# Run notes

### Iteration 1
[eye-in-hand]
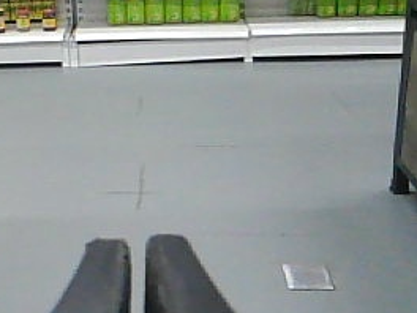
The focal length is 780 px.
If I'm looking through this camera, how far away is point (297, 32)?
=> roughly 3.95 metres
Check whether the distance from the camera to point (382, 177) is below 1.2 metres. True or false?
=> false
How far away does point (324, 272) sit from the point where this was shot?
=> roughly 2.07 metres
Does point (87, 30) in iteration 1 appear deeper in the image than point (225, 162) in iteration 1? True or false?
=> true

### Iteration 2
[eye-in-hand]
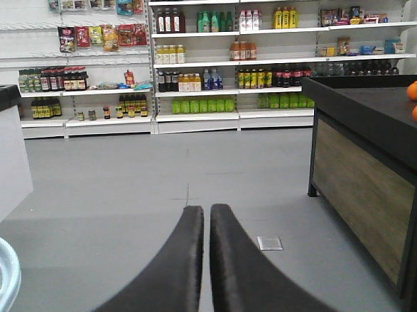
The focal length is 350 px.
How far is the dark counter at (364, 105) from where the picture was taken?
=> roughly 1.31 metres
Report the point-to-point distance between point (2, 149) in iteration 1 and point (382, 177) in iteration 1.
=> roughly 1.36 metres
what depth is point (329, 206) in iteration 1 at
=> roughly 2.44 metres
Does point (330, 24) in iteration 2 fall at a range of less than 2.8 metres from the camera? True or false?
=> false
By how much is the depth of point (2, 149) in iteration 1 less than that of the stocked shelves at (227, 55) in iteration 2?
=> 1.00 metres
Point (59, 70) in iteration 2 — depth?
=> roughly 3.67 metres
